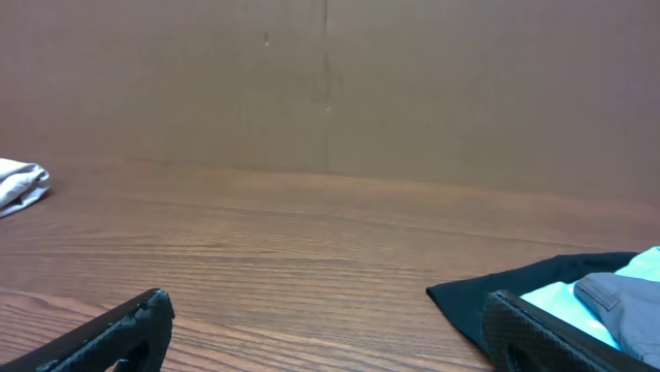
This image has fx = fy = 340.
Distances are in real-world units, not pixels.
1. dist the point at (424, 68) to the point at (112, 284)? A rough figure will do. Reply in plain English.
approx 52 centimetres
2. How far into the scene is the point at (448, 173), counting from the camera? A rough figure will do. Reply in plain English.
60 centimetres, roughly.
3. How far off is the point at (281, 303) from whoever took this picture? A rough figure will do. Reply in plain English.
Maybe 35 centimetres.
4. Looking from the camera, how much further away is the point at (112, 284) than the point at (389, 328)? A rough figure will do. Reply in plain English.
About 5 centimetres further away.
